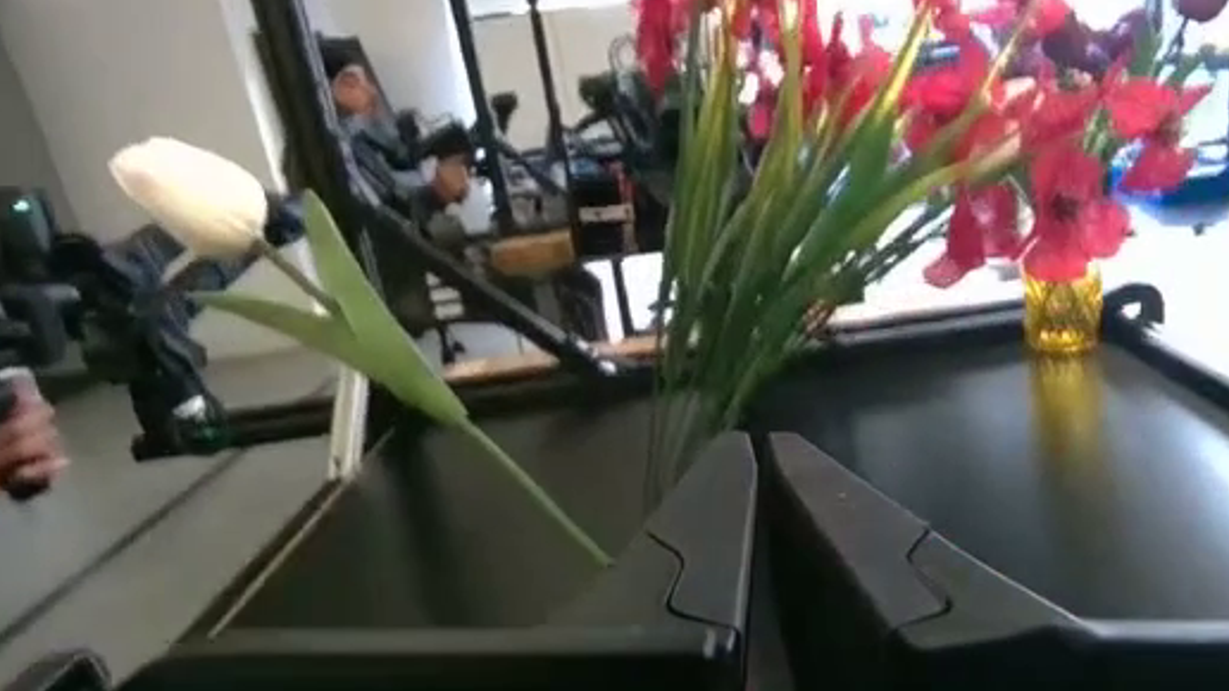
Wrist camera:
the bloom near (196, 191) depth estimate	26.3 centimeters
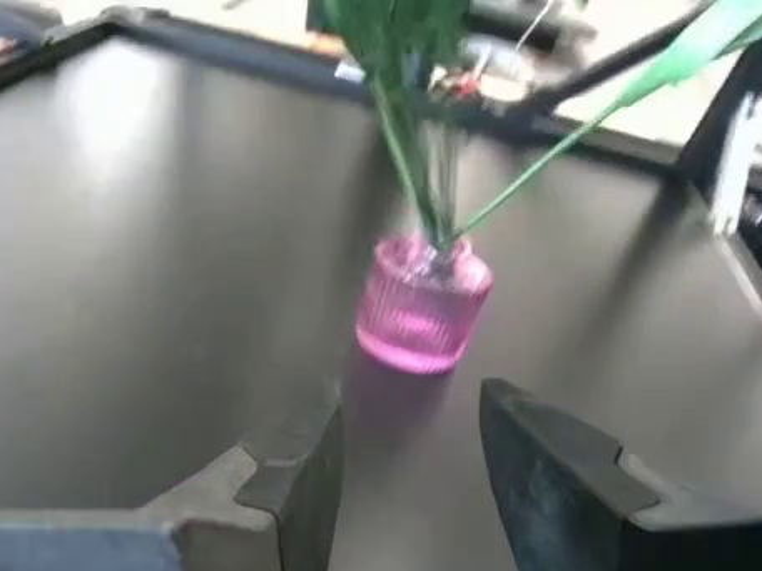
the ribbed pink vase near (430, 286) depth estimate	28.7 centimeters
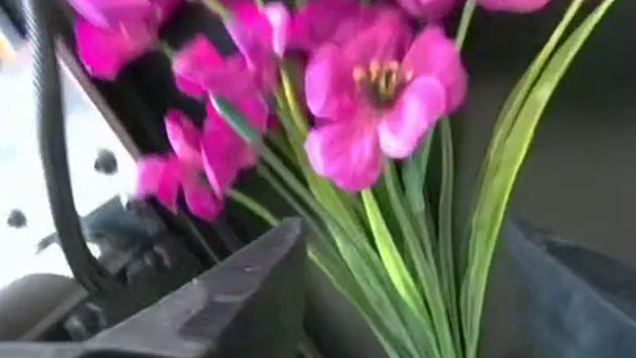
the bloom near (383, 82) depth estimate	10.5 centimeters
